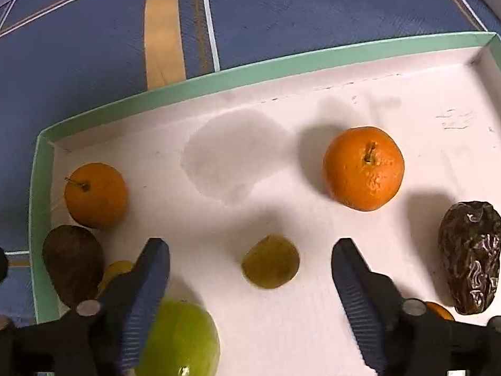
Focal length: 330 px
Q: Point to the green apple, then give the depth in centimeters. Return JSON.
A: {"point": [178, 354], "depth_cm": 11.3}
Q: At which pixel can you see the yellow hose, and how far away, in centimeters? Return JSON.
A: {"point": null, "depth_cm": null}
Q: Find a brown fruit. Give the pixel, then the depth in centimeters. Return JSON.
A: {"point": [72, 263], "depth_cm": 13.9}
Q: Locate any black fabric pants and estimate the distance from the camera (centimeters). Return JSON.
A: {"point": null, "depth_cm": null}
